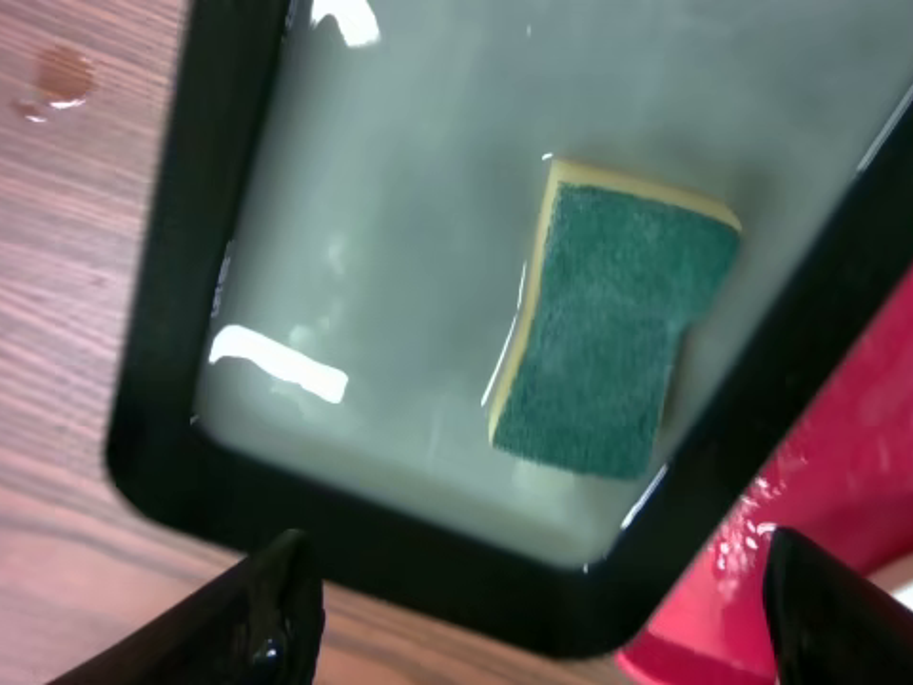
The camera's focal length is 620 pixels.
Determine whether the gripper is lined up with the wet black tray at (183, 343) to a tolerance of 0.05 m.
no
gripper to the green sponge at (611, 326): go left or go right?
right
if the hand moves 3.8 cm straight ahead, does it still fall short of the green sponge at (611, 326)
yes
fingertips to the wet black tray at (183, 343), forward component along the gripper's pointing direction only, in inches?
About 4 in, forward only.
